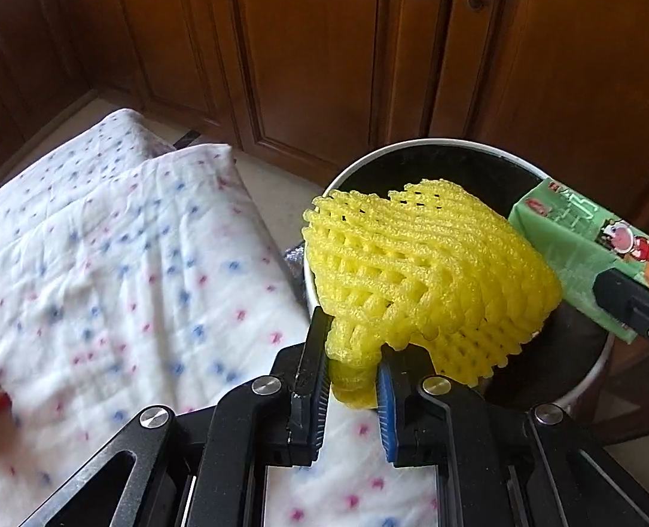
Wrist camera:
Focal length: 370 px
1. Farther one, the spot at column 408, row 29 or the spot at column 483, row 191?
spot at column 408, row 29
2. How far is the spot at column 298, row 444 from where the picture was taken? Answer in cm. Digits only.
6.8
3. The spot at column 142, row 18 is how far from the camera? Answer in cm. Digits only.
67.9
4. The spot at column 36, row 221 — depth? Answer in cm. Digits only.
33.2
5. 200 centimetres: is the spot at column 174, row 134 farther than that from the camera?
nope
